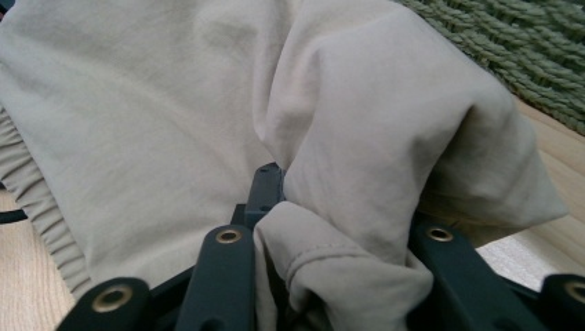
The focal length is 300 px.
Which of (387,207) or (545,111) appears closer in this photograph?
(387,207)

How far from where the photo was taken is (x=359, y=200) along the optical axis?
0.221 ft

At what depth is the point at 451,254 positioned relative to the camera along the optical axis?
66 millimetres

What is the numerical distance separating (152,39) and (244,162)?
0.313ft

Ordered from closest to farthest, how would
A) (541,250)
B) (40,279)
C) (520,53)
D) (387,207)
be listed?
(387,207)
(541,250)
(40,279)
(520,53)

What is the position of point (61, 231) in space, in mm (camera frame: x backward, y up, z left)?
(-131, -29, 102)

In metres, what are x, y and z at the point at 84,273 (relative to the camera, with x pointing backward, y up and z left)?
(-0.115, -0.042, 0.080)

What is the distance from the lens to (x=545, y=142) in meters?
0.128

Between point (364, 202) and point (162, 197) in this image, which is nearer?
point (364, 202)

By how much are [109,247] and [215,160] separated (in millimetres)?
56

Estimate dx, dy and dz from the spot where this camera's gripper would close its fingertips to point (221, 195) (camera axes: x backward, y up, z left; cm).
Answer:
(-1.9, -0.7, 4.0)

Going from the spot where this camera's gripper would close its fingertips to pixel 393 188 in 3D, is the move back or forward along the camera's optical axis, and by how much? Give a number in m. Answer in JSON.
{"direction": "back", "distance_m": 0.047}

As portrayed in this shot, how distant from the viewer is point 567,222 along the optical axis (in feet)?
0.363

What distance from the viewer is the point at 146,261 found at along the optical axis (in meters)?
0.114

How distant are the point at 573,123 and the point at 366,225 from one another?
0.424 ft

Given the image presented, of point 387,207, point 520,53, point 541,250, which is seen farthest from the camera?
point 520,53

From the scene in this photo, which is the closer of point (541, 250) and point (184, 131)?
point (541, 250)

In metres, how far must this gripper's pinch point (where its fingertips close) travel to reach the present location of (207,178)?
0.053

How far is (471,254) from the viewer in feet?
0.216

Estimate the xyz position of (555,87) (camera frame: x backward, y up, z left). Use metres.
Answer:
(-0.143, 0.037, -0.126)

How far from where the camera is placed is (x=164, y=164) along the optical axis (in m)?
0.141

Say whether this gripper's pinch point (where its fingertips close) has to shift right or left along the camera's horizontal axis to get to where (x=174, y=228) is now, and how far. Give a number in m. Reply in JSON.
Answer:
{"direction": "left", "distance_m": 0.057}

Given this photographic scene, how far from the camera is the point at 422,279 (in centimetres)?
6.2

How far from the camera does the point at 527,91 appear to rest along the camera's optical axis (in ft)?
0.473

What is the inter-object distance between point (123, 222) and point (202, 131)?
0.188 ft

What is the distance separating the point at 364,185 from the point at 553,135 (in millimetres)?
117
